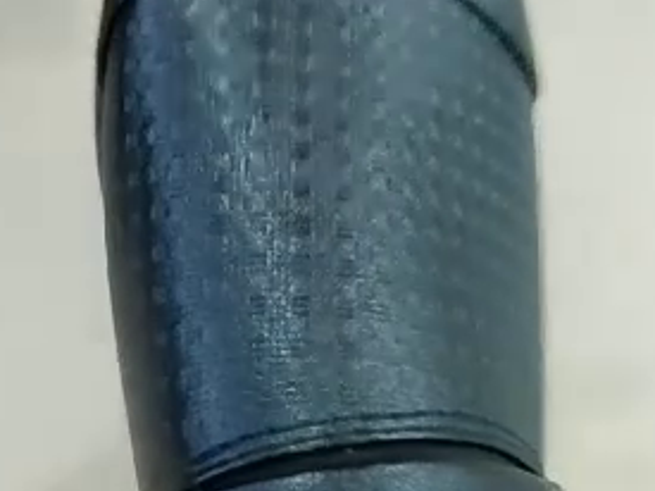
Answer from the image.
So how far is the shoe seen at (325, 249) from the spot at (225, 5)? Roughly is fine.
37 mm
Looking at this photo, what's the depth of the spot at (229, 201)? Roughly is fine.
110 mm
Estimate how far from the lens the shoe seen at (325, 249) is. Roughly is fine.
107 mm
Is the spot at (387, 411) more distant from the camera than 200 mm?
No
